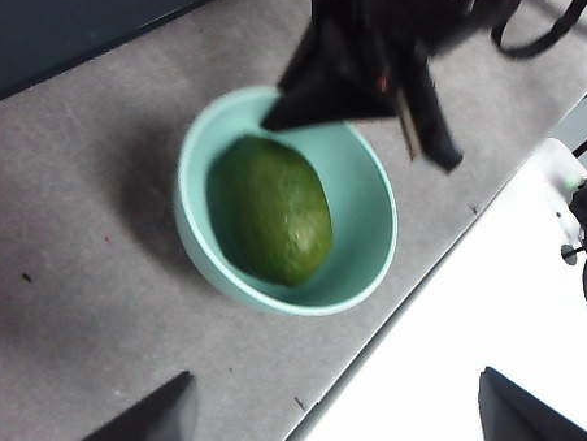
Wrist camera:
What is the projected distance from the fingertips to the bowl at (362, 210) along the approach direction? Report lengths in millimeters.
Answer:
about 233 millimeters
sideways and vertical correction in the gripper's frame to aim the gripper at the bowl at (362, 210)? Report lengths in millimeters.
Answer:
right by 13 millimeters; down by 34 millimeters
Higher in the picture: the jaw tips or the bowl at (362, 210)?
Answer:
the bowl at (362, 210)
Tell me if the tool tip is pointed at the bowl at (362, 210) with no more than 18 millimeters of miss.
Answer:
no
